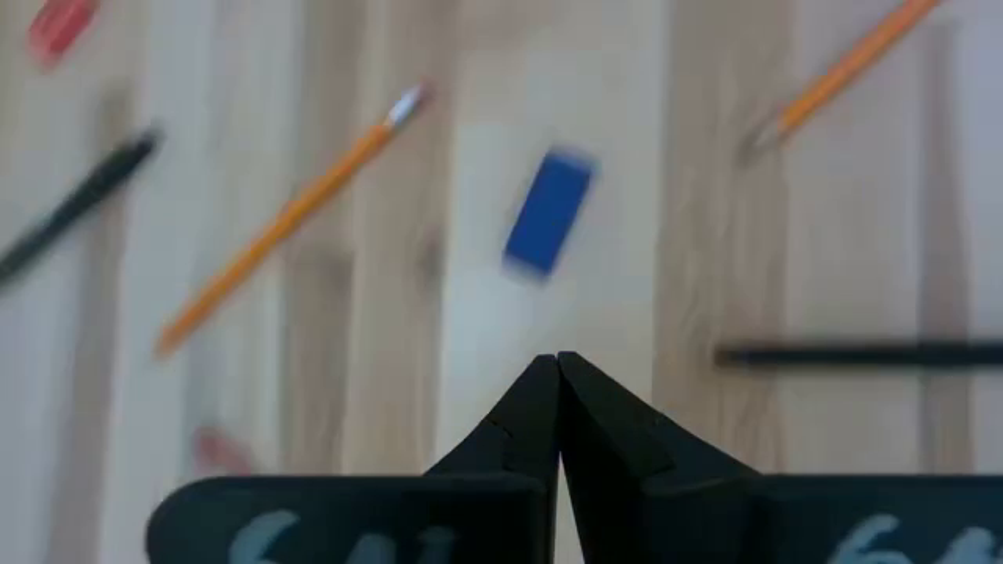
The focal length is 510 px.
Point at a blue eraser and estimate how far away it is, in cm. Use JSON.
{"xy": [558, 188], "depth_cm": 19.8}
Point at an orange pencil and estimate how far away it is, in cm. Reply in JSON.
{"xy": [809, 96], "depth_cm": 18.0}
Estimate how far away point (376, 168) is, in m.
0.221
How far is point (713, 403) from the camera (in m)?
0.181
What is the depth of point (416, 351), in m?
0.210
